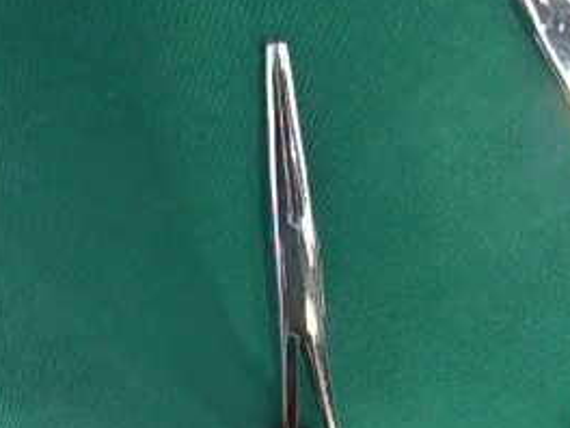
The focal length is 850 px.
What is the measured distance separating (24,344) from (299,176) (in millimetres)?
48

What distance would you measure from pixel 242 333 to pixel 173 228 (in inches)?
0.89

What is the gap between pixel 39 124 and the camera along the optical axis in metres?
0.097

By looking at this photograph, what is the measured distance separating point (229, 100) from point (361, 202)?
0.073 feet

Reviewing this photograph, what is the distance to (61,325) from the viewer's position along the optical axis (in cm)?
11.8

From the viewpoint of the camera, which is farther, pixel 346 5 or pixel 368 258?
pixel 368 258

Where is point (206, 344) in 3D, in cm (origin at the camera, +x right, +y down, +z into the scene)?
(-1.2, 1.9, 12.3)

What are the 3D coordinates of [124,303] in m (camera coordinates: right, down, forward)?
(-0.022, 0.013, 0.116)

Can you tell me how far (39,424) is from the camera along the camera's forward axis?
13.3 cm

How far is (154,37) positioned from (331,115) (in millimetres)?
22

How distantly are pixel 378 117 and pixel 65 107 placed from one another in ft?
0.116

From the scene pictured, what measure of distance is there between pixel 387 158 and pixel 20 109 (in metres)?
0.043

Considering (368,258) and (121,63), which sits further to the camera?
(368,258)

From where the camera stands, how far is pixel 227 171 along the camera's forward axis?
103 mm

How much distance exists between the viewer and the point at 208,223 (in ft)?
0.355

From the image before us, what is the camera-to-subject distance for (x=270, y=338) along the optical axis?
0.405ft

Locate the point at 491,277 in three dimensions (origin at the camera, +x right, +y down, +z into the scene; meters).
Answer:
(0.029, 0.009, 0.119)

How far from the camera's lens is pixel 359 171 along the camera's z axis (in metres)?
0.105

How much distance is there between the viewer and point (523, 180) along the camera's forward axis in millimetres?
108

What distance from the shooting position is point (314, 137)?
101mm
